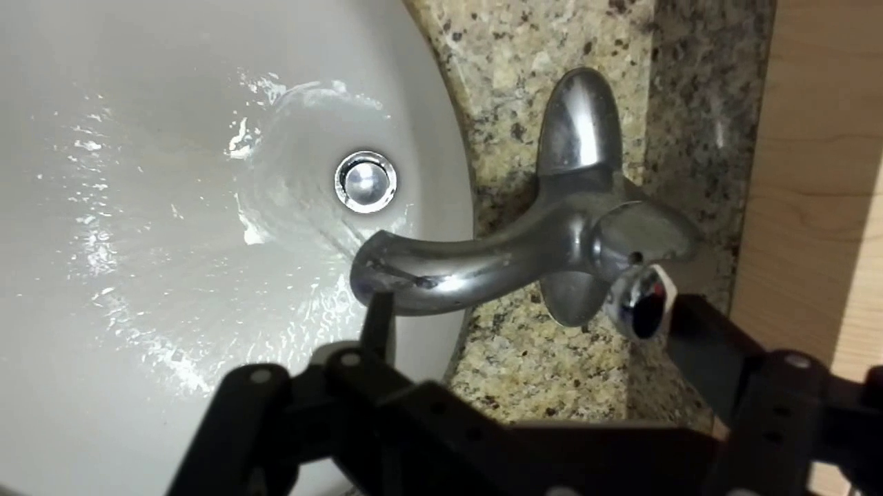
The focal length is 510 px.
Compared to the shiny silver curved-spout metal tap, is the round metal drain more to the left or to the right in this photo?
left
Is the round metal drain wider than 0.038 m in width? Yes or no?
yes
With the round metal drain as the destination, does the shiny silver curved-spout metal tap travel closer to the camera or farther from the camera?
farther
